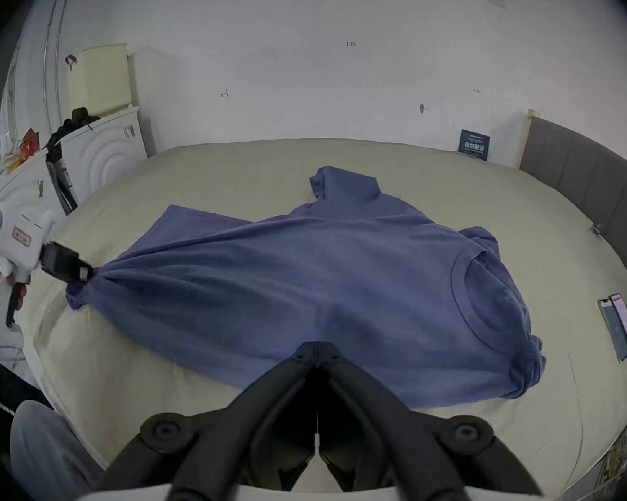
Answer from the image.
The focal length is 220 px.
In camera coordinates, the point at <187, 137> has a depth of 105.2 cm.
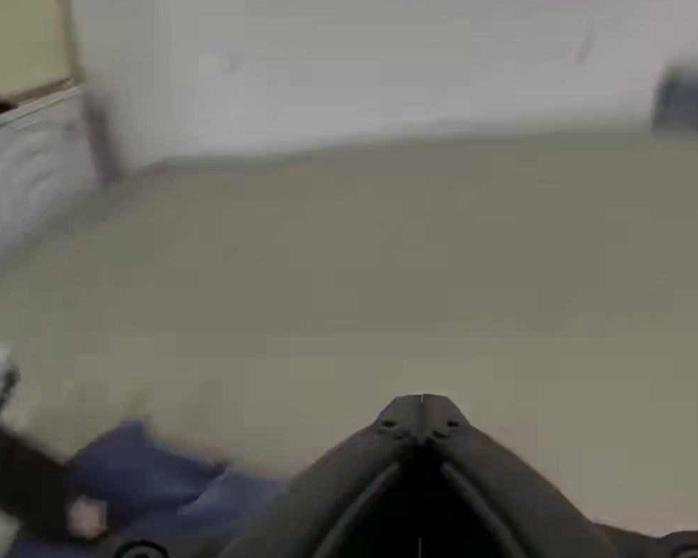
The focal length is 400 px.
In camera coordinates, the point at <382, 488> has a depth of 7.2 cm.
